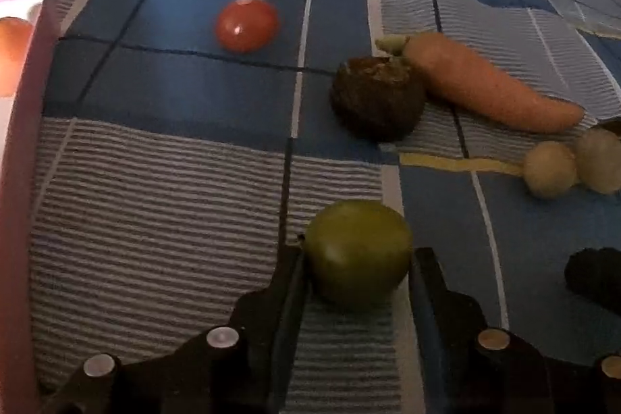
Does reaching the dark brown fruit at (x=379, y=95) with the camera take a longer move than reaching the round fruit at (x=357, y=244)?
Yes
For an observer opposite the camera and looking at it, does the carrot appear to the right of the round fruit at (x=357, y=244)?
No
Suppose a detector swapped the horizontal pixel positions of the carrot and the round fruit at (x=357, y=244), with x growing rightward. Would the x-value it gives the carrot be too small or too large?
Too small
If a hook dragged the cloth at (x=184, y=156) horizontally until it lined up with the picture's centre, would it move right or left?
Right
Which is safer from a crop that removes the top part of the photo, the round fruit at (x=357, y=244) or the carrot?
The round fruit
